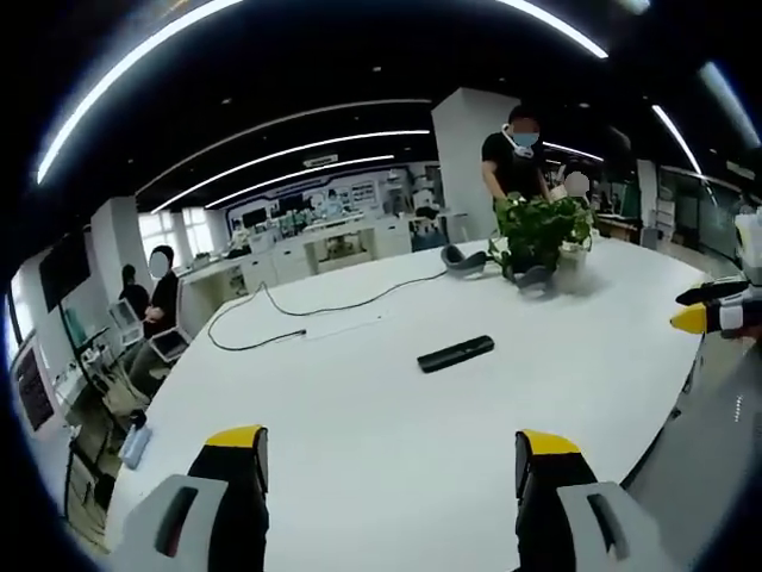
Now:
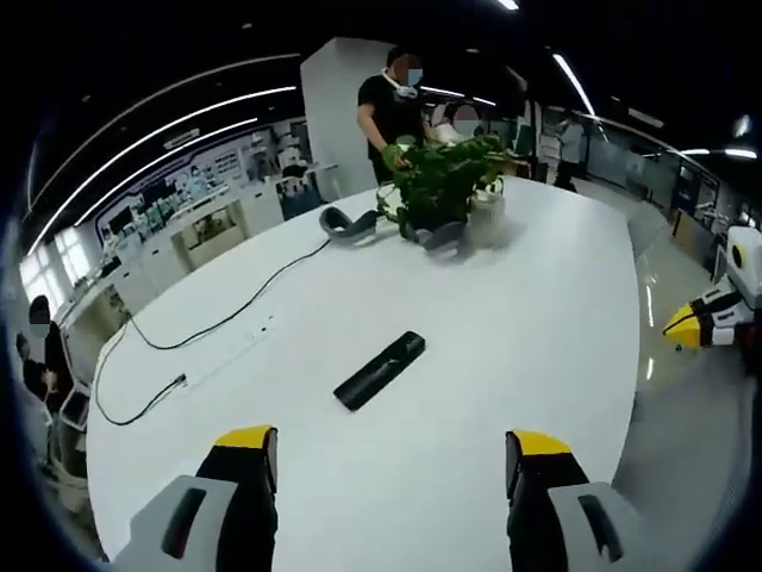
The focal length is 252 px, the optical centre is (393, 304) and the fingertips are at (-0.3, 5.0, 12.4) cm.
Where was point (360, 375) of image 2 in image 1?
[439, 353]
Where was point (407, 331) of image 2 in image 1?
[484, 335]
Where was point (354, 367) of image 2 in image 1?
[437, 350]
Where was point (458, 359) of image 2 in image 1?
[516, 361]
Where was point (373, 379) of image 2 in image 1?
[448, 358]
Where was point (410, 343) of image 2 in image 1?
[482, 343]
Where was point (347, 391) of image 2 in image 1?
[426, 360]
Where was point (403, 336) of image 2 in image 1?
[479, 337]
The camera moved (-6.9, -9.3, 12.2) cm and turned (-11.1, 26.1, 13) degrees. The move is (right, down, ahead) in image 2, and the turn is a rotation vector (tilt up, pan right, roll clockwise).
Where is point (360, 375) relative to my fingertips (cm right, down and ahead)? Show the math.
Match in image 1: (439, 353)
Lens distortion: small
Corrected for the turn = (439, 353) rotated by (11.1, -26.1, -13) degrees = (327, 305)
Shift in y = 305 - 375 = -70 px
Pixels from centre = 305 - 304 = 1 px
Depth = (focal length * move down - pixels from centre * move ahead) / shift = (252 * (-9.3) - 1 * 12.2) / (-70) = (-2343.6 - 12.2) / (-70) = -2355.8 / (-70) = 33.7 cm
Right of the camera: about -4.5 cm
Down from the camera: about 9.8 cm
Offset = (right, down, depth) - fingertips = (-4.5, 9.8, 33.7) - (-0.3, 5.0, 12.4) = (-4.2, 4.8, 21.3) cm
Would the fingertips close on that exact spot? no
